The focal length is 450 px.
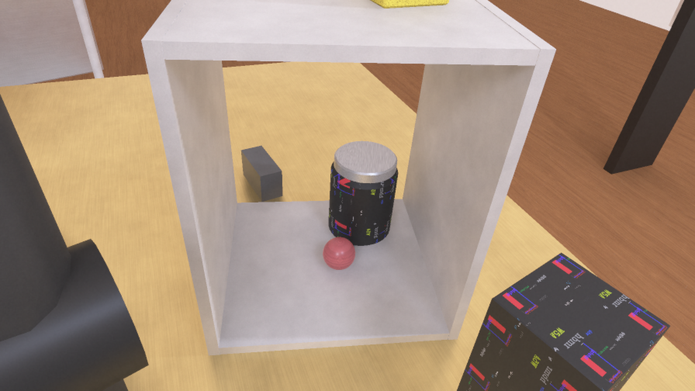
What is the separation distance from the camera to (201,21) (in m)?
0.306

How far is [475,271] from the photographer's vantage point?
1.408ft

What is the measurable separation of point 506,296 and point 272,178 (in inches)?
17.22

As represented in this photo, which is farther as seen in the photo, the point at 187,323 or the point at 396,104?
the point at 396,104

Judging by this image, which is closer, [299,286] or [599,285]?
[599,285]

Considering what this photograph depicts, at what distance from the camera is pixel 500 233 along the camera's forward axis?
2.112 feet

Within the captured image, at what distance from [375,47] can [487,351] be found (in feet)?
0.696

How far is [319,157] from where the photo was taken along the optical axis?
30.53 inches

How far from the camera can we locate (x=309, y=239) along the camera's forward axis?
0.593 meters

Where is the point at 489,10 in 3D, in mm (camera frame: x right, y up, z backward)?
(118, 155, -376)

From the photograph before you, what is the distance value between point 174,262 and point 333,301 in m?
0.210

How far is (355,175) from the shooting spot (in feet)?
1.710

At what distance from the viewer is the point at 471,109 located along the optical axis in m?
0.417

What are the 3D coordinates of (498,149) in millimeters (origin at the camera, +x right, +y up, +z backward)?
(122, 37, -364)

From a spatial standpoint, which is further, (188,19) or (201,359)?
(201,359)

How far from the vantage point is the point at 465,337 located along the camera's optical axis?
49.8 cm

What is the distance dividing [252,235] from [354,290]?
16.0 centimetres

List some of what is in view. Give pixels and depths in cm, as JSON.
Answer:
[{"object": "ball", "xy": [339, 253], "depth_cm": 52.7}, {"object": "block", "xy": [262, 173], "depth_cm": 64.7}, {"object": "jar", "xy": [362, 192], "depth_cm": 52.9}]
